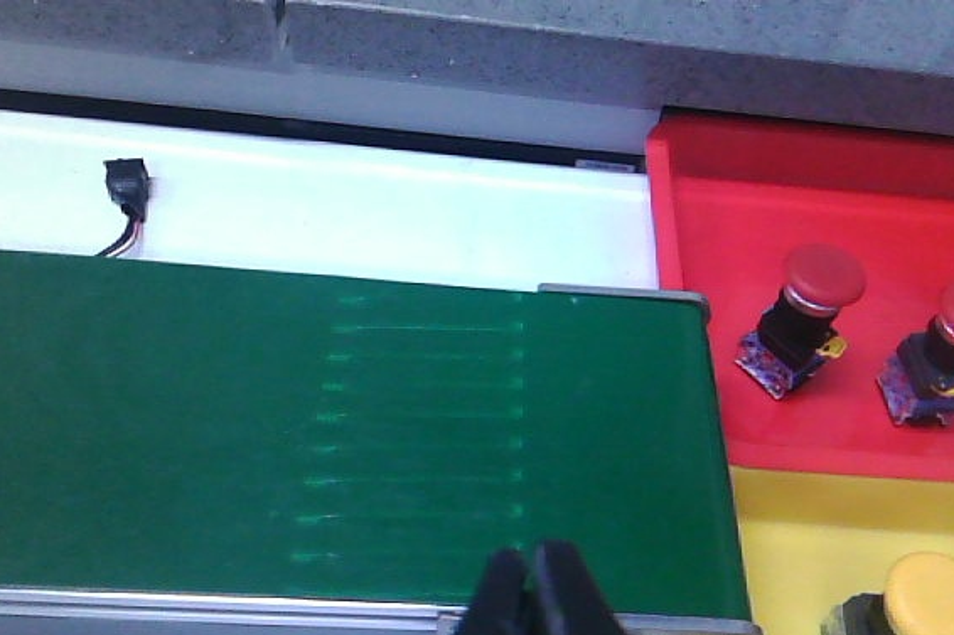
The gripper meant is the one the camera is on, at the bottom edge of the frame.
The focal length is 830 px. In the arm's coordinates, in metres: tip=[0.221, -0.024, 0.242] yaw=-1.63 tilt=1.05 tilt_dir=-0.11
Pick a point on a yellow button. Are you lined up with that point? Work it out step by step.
Yellow button: at (939, 607)
Going straight down, the gripper lands: below the image
Error right in the image ≈ 0.147 m
Error up in the image ≈ 0.073 m
Image right, in the arm's axes = (cos(yaw), sin(yaw)) = (cos(-1.63), sin(-1.63)) = (-0.059, -0.998)
Image up, in the arm's axes = (-sin(yaw), cos(yaw)) = (0.998, -0.059)
Move = error right × image right + error up × image up = 0.147 × (-0.059, -0.998) + 0.073 × (0.998, -0.059) = (0.064, -0.151) m
Goal = tip + move = (0.221, -0.024) + (0.064, -0.151) = (0.285, -0.175) m
Distance to move = √(0.064² + (-0.151)²) = 0.164 m
Lined up (within 0.02 m)? 0.164 ≥ 0.02, so no
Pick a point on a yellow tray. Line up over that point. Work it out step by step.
Yellow tray: at (823, 534)
Going straight down, the gripper lands: below the image
Error right in the image ≈ 0.146 m
Error up in the image ≈ 0.141 m
Image right, in the arm's axes = (cos(yaw), sin(yaw)) = (cos(-1.63), sin(-1.63)) = (-0.059, -0.998)
Image up, in the arm's axes = (-sin(yaw), cos(yaw)) = (0.998, -0.059)
Move = error right × image right + error up × image up = 0.146 × (-0.059, -0.998) + 0.141 × (0.998, -0.059) = (0.132, -0.154) m
Goal = tip + move = (0.221, -0.024) + (0.132, -0.154) = (0.353, -0.178) m
Distance to move = √(0.132² + (-0.154)²) = 0.203 m
Lined up to begin with (within 0.02 m)? 0.203 ≥ 0.02, so no
